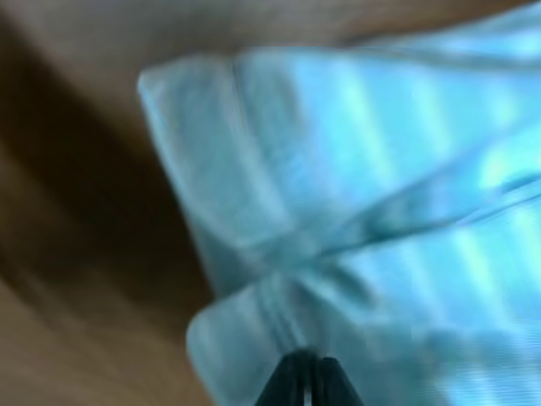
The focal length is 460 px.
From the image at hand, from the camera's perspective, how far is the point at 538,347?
118mm

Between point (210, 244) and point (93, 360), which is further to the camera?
point (93, 360)

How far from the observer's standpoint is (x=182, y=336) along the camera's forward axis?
0.204 meters

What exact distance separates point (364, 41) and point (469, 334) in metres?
0.087

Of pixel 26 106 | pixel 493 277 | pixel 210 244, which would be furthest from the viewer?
pixel 26 106

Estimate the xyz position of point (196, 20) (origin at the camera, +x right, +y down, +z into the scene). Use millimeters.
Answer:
(-21, -53, 135)

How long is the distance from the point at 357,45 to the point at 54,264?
181 mm

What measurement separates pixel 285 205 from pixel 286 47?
0.148ft

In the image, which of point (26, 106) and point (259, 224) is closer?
point (259, 224)

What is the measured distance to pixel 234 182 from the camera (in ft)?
0.473

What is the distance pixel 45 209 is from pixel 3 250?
54mm

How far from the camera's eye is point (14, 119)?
194 mm

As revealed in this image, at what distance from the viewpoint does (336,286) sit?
140 millimetres

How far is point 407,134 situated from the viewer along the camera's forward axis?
11.1cm

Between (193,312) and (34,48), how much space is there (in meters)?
0.115

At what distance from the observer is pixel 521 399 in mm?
126

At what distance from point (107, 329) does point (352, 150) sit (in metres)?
0.167

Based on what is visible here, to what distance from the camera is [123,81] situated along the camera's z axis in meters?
0.158

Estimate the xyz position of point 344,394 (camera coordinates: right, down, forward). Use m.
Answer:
(0.012, 0.031, 0.072)

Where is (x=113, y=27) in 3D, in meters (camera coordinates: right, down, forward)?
(-0.049, -0.056, 0.151)

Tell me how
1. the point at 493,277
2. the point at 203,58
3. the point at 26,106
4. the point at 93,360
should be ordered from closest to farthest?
the point at 493,277 < the point at 203,58 < the point at 26,106 < the point at 93,360

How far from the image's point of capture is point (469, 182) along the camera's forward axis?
10.9cm

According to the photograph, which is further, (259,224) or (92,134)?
(92,134)
